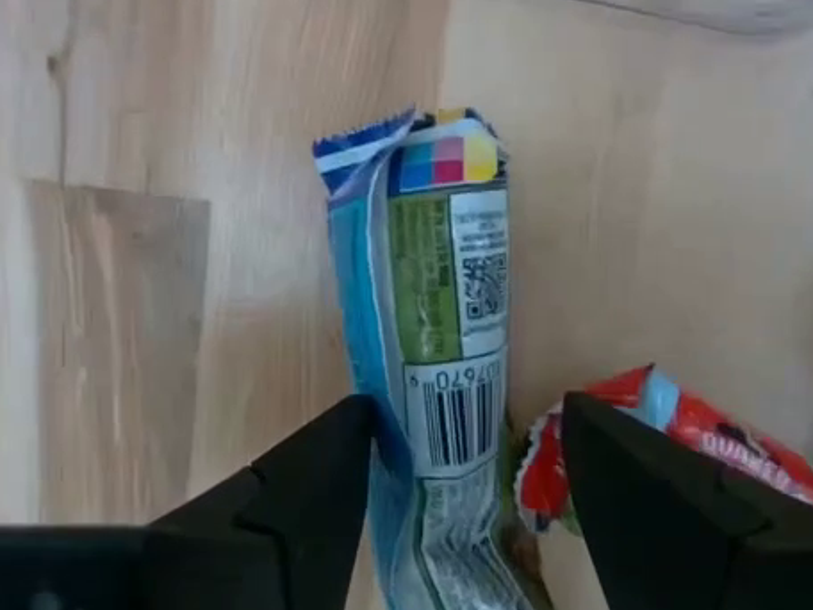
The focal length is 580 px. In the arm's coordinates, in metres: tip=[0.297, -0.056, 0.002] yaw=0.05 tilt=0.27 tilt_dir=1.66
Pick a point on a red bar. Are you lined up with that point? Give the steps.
Red bar: pixel (749, 453)
Where the gripper would land: (471, 422)
Gap right in the picture: about 0.051 m
Gap up in the picture: about -0.005 m
Picture right, in the arm's axes = (cos(yaw), sin(yaw)) = (cos(0.05), sin(0.05)) = (0.999, 0.050)
Picture up, in the arm's axes = (-sin(yaw), cos(yaw)) = (-0.050, 0.999)
Move = gap right * picture right + gap up * picture up = 0.051 * (0.999, 0.050) + (-0.005) * (-0.050, 0.999) = (0.051, -0.002) m
Target = tip + move = (0.297, -0.056) + (0.051, -0.002) = (0.348, -0.058) m
Length of the move = sqrt(0.051^2 + (-0.002)^2) = 0.051 m
Lined up (within 0.02 m)? 0.051 >= 0.02, so no
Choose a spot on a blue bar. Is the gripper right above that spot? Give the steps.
Blue bar: pixel (441, 352)
Where the gripper would land: (471, 422)
Gap right in the picture: about -0.006 m
Gap up in the picture: about 0.015 m
Picture right, in the arm's axes = (cos(yaw), sin(yaw)) = (cos(0.05), sin(0.05)) = (0.999, 0.050)
Picture up, in the arm's axes = (-sin(yaw), cos(yaw)) = (-0.050, 0.999)
Move = gap right * picture right + gap up * picture up = -0.006 * (0.999, 0.050) + 0.015 * (-0.050, 0.999) = (-0.007, 0.015) m
Target = tip + move = (0.297, -0.056) + (-0.007, 0.015) = (0.290, -0.041) m
Length of the move = sqrt((-0.007)^2 + 0.015^2) = 0.017 m
Lined up (within 0.02 m)? 0.017 < 0.02, so yes
